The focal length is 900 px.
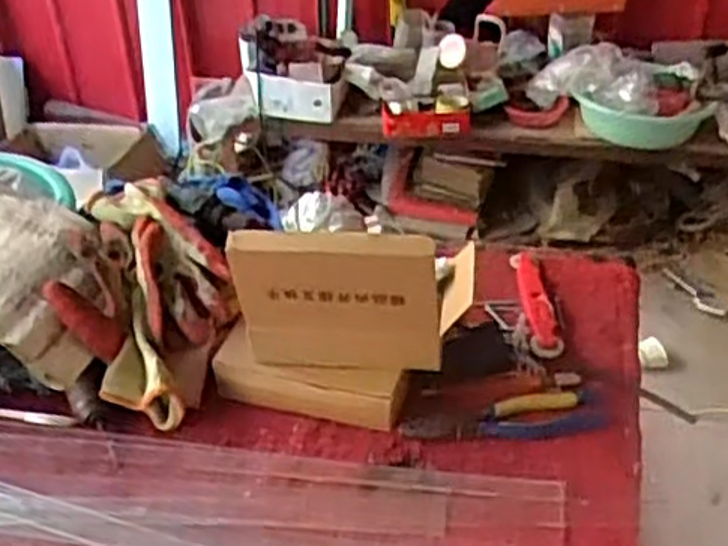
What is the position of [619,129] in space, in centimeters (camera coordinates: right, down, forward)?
(68.8, -38.6, 241.3)

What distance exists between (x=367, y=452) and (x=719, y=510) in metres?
1.282

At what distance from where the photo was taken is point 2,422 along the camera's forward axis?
0.920m

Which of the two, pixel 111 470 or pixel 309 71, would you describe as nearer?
pixel 111 470

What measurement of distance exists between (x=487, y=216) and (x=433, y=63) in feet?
1.691

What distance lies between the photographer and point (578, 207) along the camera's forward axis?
2.801m

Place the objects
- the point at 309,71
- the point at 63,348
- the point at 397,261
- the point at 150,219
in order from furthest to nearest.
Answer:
the point at 309,71, the point at 150,219, the point at 63,348, the point at 397,261

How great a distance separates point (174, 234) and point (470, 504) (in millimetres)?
422

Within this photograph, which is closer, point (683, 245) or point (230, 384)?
point (230, 384)

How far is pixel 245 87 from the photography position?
2.907 meters

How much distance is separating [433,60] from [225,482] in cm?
222.7

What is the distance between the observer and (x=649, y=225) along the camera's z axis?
9.272ft

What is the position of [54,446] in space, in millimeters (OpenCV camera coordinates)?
(-298, 167, 881)

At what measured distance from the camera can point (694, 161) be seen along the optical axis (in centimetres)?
259.3

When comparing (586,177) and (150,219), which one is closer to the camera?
(150,219)

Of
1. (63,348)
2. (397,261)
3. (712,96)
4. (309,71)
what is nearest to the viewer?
(397,261)

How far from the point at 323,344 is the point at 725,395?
165.3 cm

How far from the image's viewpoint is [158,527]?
0.788 metres

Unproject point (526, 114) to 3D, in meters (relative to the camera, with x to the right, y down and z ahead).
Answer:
(0.483, -0.471, 2.675)

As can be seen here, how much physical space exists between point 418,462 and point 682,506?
1.226 m

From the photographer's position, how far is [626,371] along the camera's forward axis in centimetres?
92.7

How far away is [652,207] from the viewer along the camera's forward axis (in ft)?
9.042

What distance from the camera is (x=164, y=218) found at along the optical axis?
3.324 ft
